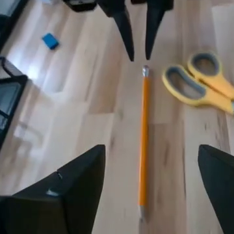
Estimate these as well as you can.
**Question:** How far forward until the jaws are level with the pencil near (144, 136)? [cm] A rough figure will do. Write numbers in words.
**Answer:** twelve centimetres

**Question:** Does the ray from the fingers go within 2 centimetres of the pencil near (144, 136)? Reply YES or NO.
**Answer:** NO

